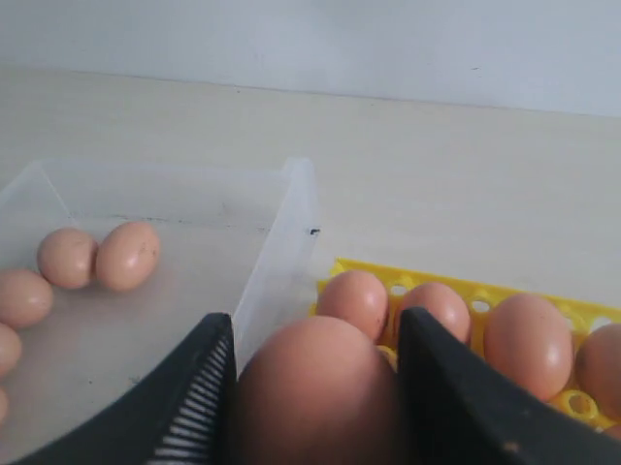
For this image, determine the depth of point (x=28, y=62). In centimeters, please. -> 70.9 cm
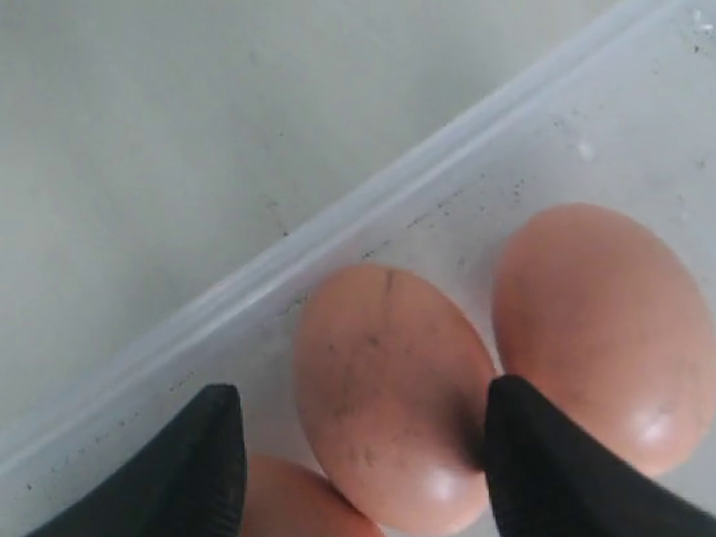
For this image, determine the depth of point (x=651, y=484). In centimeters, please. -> 8.2 cm
